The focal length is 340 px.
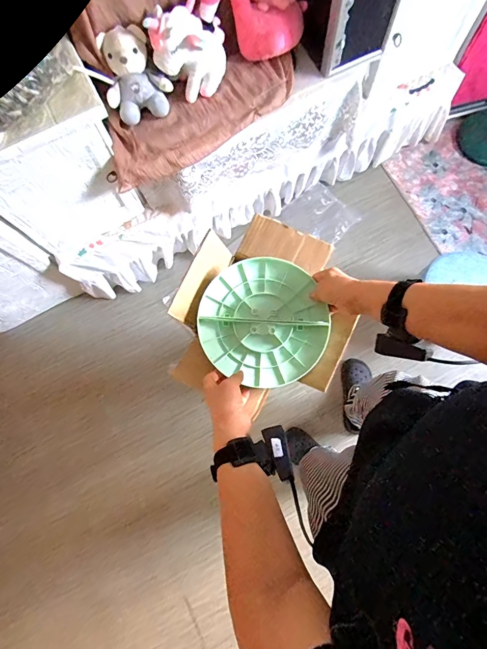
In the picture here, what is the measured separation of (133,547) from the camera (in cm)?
130.8

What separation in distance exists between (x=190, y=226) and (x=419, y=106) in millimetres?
997

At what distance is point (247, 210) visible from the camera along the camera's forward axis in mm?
1358

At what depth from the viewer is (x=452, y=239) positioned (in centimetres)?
145.4

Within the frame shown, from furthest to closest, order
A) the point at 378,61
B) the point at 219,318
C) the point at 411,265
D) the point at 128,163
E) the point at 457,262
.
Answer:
1. the point at 411,265
2. the point at 457,262
3. the point at 378,61
4. the point at 128,163
5. the point at 219,318

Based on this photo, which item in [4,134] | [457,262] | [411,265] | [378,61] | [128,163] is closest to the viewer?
[4,134]

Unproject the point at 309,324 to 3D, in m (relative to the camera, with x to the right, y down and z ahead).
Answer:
(0.115, 0.000, 0.596)

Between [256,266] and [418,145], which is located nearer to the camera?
[256,266]

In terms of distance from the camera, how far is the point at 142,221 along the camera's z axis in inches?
45.95

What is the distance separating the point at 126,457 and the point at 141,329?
0.539m

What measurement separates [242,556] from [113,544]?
1265 mm

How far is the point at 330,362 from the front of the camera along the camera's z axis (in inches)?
23.37

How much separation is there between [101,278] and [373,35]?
113.2 cm

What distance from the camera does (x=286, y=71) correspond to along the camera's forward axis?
3.178 feet

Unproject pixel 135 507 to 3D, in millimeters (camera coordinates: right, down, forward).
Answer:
(-430, 730, 1368)

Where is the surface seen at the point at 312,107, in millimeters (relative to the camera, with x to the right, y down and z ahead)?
(205, -643, 1019)

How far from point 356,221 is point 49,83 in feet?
3.862

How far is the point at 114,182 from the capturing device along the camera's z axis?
3.192 feet

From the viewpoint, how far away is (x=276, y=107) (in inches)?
37.72

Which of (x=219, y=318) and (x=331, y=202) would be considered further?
(x=331, y=202)

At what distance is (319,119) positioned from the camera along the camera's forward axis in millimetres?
1076

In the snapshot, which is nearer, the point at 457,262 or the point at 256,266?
the point at 256,266

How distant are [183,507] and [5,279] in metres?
1.089
